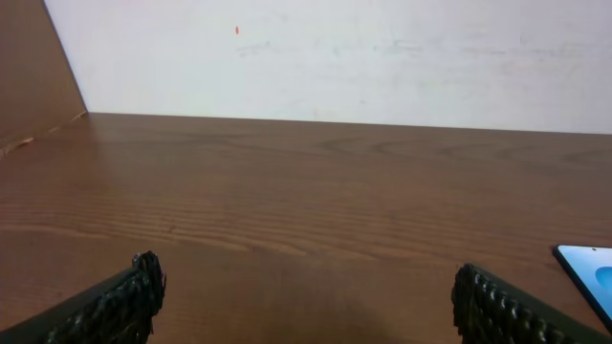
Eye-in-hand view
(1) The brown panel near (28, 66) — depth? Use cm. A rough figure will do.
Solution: 55 centimetres.
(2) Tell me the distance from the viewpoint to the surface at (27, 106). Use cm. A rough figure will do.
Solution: 55 centimetres.
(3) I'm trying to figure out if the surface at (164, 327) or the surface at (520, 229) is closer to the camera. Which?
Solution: The surface at (164, 327).
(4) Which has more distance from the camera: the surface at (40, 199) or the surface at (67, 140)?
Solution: The surface at (67, 140).
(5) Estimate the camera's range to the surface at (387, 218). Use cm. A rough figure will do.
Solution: 37 centimetres.
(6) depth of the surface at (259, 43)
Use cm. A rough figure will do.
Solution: 56 centimetres.
